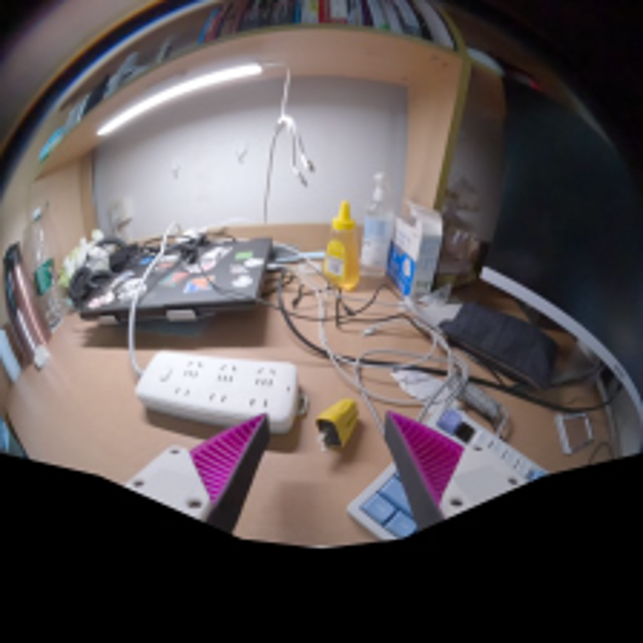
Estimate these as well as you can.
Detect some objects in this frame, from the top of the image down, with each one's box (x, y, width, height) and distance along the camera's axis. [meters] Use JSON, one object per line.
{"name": "clear plastic bottle", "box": [362, 172, 34, 104], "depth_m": 0.421}
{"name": "yellow glue bottle", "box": [324, 201, 35, 89], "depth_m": 0.403}
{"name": "blue and white box", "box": [388, 201, 54, 98], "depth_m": 0.375}
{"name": "black laptop", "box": [80, 238, 193, 86], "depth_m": 0.351}
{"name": "black fabric pouch", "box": [439, 304, 118, 86], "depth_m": 0.264}
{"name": "white power strip", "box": [135, 350, 164, 83], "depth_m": 0.224}

